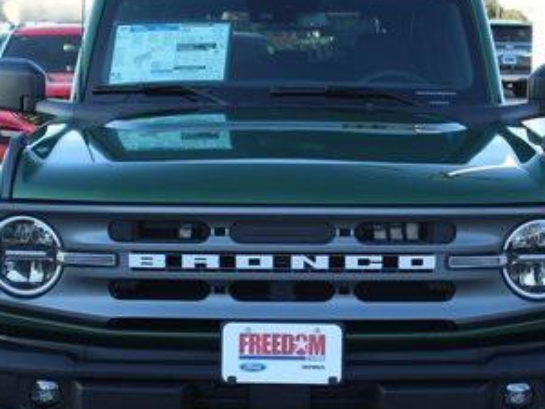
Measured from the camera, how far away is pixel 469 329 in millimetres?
3424

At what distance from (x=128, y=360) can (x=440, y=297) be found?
2.79ft

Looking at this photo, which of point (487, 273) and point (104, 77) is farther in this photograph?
point (104, 77)

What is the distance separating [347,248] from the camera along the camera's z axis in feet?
11.1

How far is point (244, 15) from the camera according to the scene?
16.4 feet

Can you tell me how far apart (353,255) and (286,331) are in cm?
27

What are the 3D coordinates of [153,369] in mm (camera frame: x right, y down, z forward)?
(-311, 433, 3368)

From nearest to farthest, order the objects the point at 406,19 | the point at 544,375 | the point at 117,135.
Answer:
the point at 544,375, the point at 117,135, the point at 406,19

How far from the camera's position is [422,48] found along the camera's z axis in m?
4.94

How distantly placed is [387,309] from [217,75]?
66.0 inches

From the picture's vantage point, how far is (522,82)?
26612 mm

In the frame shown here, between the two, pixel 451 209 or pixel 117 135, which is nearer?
pixel 451 209

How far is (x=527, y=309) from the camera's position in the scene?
343 centimetres

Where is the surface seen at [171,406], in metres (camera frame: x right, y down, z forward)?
(-0.26, 0.53, 3.35)

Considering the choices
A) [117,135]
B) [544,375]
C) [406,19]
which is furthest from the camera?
[406,19]

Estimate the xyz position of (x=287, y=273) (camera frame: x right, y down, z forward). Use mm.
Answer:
(41, 183, 3398)

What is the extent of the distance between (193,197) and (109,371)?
0.51 metres

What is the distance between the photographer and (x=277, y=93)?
4684mm

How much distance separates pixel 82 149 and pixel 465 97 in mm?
1544

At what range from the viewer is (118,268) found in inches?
135

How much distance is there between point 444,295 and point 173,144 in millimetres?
993

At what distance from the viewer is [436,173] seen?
11.8 feet

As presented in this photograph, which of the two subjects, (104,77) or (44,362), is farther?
(104,77)
